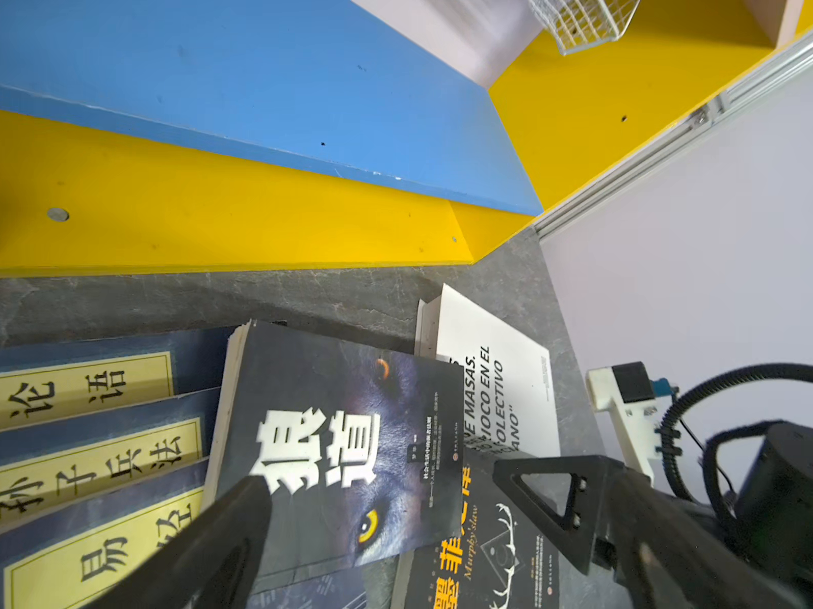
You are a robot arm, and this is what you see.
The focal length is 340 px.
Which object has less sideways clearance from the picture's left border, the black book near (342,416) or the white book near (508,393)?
The black book
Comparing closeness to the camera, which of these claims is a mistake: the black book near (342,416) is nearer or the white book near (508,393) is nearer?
The white book is nearer
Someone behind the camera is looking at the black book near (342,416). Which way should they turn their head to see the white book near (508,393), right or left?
Right
